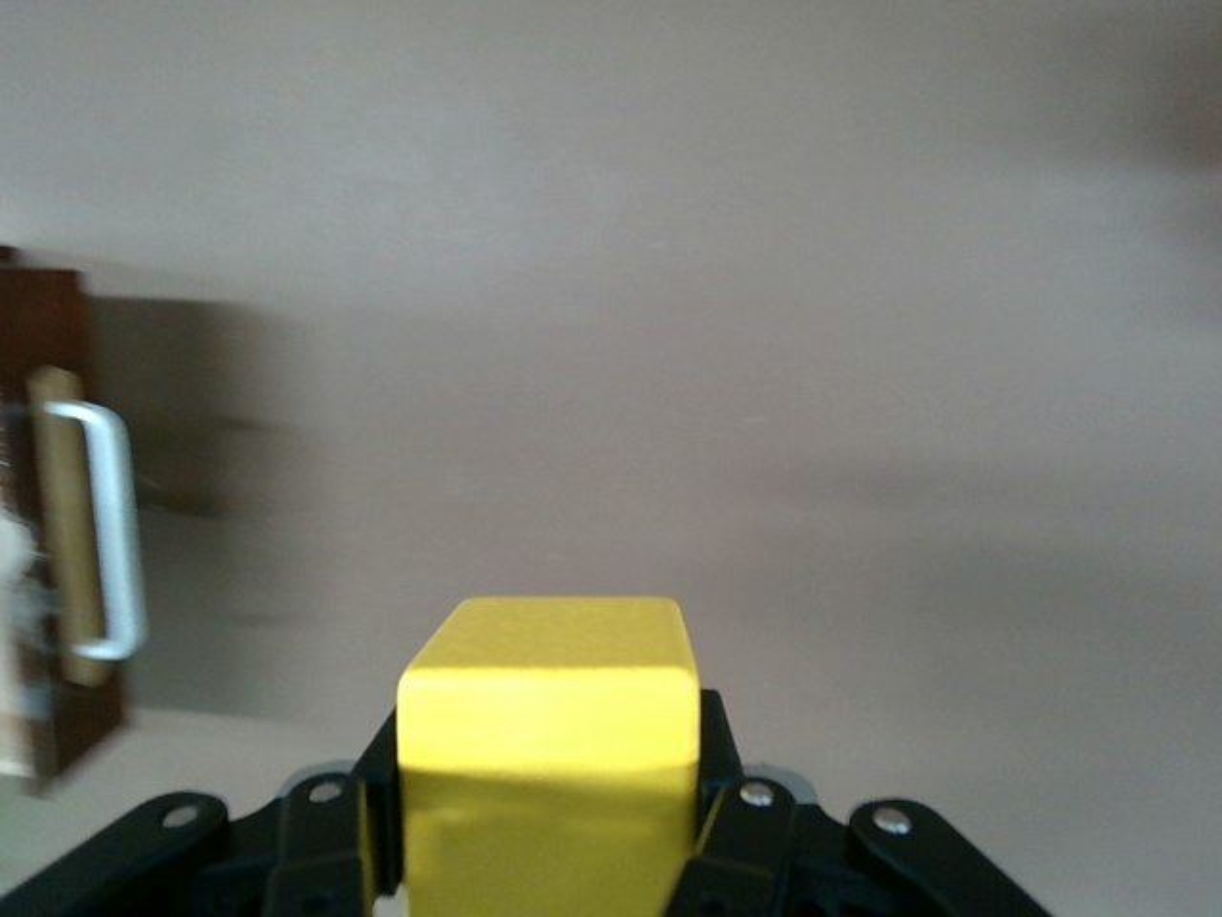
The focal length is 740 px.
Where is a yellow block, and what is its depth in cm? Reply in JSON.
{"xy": [548, 711], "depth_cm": 12.1}
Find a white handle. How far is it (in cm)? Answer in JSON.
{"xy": [104, 428], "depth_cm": 44.5}
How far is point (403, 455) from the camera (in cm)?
58.0
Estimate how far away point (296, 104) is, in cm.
52.8
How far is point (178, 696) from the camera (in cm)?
64.9
